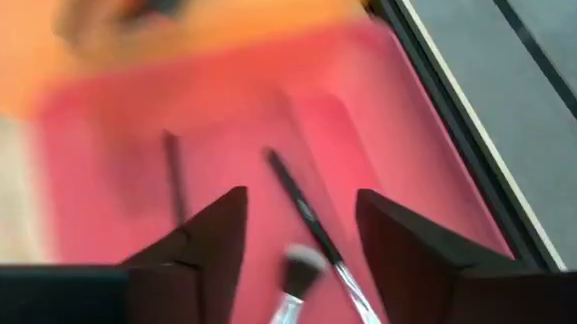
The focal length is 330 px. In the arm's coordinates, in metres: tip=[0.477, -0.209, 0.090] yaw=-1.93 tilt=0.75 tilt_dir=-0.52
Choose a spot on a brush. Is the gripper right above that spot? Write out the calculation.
Brush: pixel (306, 263)
Where the gripper would land: (266, 234)
Gap right in the image ≈ 0.024 m
Gap up in the image ≈ -0.016 m
Image right, in the arm's axes = (cos(yaw), sin(yaw)) = (cos(-1.93), sin(-1.93)) = (-0.352, -0.936)
Image up, in the arm's axes = (-sin(yaw), cos(yaw)) = (0.936, -0.352)
Move = gap right * image right + gap up * image up = 0.024 * (-0.352, -0.936) + (-0.016) * (0.936, -0.352) = (-0.023, -0.017) m
Goal = tip + move = (0.477, -0.209) + (-0.023, -0.017) = (0.454, -0.226) m
Length of the move = sqrt((-0.023)^2 + (-0.017)^2) = 0.029 m
Lined up (within 0.02 m)? 0.029 >= 0.02, so no
